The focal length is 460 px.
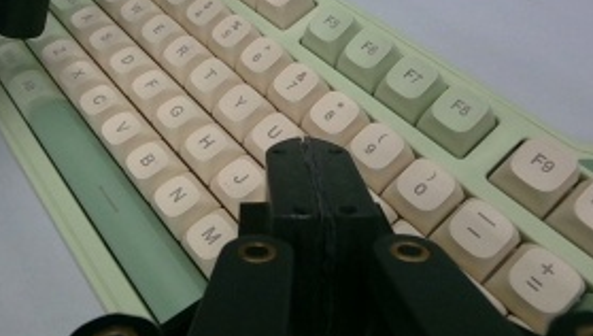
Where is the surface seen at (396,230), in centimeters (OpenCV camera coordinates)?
(2.9, 1.8, 13.8)

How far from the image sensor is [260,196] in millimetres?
147

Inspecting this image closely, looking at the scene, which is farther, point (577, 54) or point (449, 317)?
point (577, 54)

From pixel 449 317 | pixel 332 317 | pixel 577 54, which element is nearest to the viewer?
pixel 449 317

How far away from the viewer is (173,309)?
13.3cm

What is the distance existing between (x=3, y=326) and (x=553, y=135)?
19.8 centimetres

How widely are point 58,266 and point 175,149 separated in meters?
0.065

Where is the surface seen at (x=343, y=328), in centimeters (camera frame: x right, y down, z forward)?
(0.7, 2.6, 7.7)

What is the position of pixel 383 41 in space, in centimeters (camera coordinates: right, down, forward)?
(3.0, -4.5, 16.3)

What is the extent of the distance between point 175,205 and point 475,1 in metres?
0.175

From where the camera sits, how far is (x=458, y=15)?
0.728 ft

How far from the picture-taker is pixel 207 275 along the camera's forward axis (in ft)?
0.458

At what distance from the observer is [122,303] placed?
5.49 inches

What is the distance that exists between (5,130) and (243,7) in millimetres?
111

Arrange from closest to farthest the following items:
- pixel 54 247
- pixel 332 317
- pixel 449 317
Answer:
pixel 449 317 < pixel 332 317 < pixel 54 247

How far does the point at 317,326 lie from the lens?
0.076 metres

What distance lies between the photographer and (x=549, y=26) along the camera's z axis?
0.701ft

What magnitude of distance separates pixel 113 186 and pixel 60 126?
0.128 ft

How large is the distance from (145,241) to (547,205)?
11.9cm

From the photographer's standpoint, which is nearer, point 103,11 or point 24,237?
point 24,237

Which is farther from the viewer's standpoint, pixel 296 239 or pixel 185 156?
pixel 185 156

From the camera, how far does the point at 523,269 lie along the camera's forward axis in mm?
125

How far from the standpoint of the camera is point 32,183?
0.166 metres
